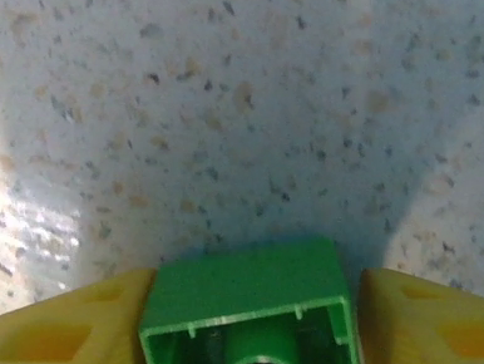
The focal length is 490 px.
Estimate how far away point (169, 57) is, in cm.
8.7
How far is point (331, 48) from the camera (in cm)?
8.7
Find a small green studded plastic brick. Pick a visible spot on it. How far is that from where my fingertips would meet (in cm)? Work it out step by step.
Where the fingertips would meet: at (259, 294), depth: about 9.3 cm
Small green studded plastic brick: at (246, 329), depth: about 8.3 cm
Ahead = object depth - fingertip depth = 8.3 - 9.3 = -1.0 cm
Right of the fingertips: about -0.2 cm
Down from the fingertips: about 0.2 cm
Total distance = sqrt(ahead^2 + right^2 + down^2) = sqrt((-1.0)^2 + (-0.2)^2 + 0.2^2) = 1.0 cm
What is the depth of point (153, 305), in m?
0.078
